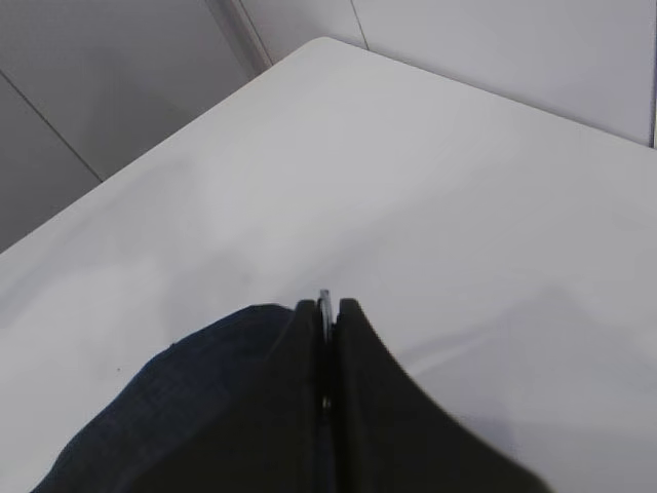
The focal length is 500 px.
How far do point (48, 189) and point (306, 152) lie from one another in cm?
69.3

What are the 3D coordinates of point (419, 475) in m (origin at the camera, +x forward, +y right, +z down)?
(0.058, 0.010, 0.028)

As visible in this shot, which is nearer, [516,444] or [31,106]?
[516,444]

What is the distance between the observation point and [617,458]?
10.52 inches

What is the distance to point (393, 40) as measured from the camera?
23.59 inches

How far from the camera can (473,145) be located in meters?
0.47

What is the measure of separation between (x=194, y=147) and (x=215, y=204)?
0.15 meters

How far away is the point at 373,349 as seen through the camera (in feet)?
0.31

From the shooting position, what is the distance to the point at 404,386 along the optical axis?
0.08m

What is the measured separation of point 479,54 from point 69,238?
1.799 feet

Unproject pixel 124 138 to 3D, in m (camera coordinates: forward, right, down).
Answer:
(1.026, -0.417, -0.181)

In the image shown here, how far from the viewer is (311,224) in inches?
19.40

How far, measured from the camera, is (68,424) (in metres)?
0.44

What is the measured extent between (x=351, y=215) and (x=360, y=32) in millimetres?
299

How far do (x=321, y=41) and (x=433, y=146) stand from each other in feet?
1.15

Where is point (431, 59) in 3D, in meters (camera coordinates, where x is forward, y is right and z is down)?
(0.559, 0.112, -0.186)

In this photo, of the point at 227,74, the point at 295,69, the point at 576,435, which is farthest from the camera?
the point at 227,74

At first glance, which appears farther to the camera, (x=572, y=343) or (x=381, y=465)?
(x=572, y=343)

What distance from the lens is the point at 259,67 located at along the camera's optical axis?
1044 millimetres

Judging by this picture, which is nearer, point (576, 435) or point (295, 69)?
point (576, 435)

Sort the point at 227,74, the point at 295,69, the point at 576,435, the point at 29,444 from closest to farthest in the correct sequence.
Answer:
the point at 576,435, the point at 29,444, the point at 295,69, the point at 227,74

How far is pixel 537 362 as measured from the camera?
0.32 metres

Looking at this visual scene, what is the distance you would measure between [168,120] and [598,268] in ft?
2.94
